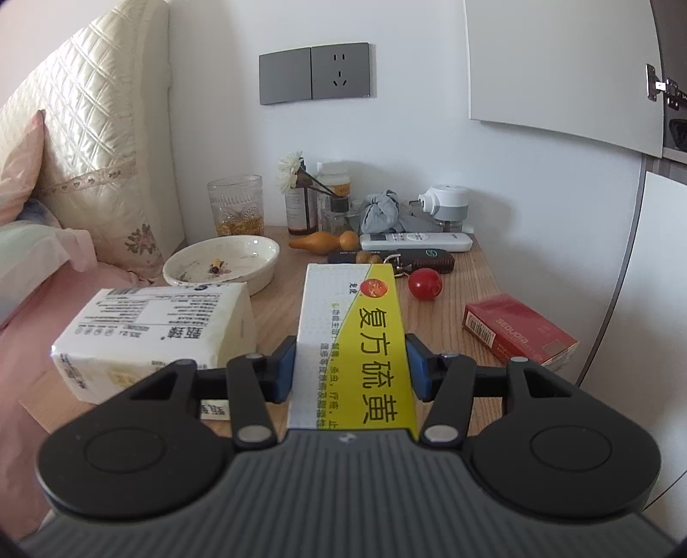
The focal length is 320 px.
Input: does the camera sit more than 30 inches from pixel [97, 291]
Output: No
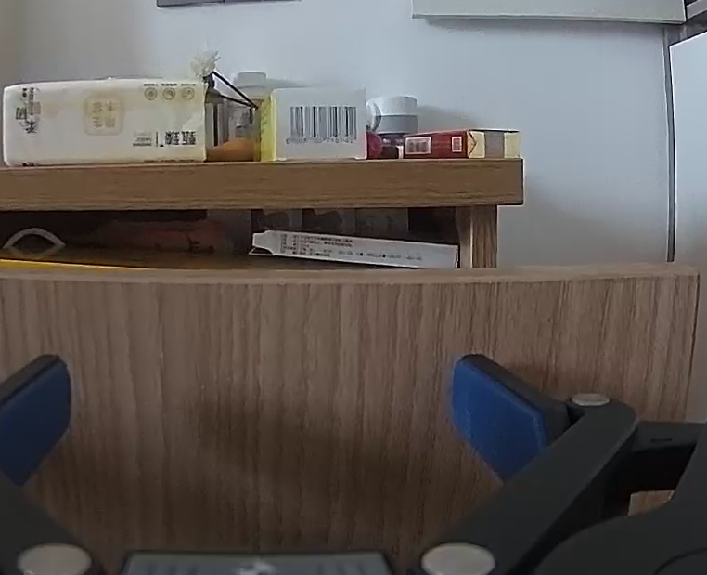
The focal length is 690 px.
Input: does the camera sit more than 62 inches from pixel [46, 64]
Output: No
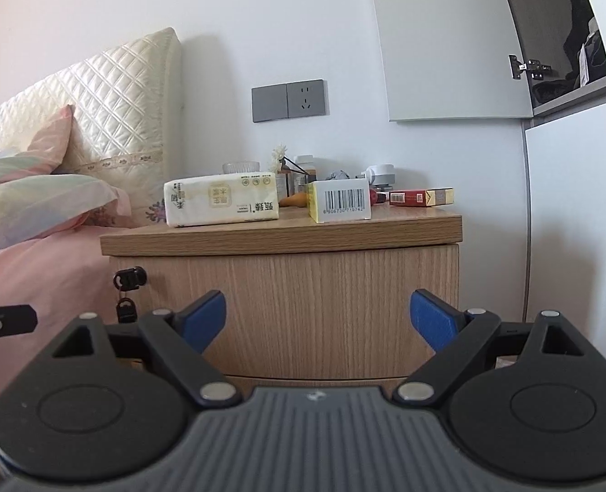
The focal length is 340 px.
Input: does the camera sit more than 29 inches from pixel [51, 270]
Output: No
